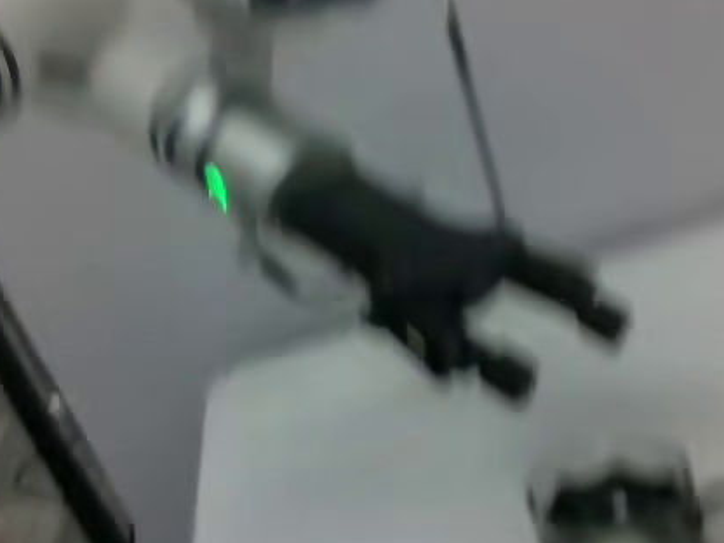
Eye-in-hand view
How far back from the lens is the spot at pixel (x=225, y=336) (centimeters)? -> 82.9 centimeters.
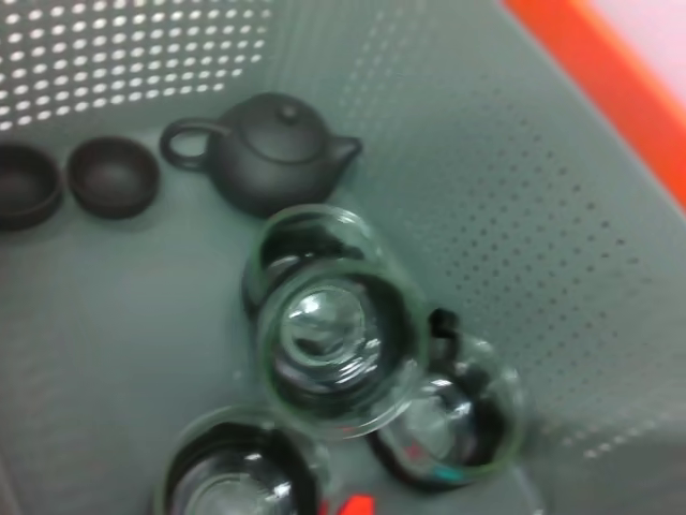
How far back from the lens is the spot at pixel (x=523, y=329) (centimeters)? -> 34.5 centimeters.
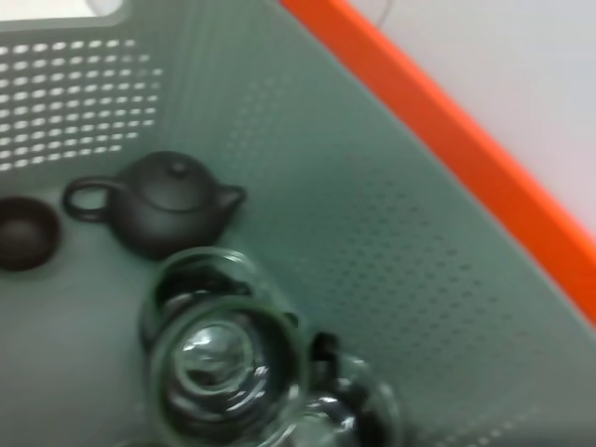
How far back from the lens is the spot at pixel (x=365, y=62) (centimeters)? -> 28.6 centimeters.
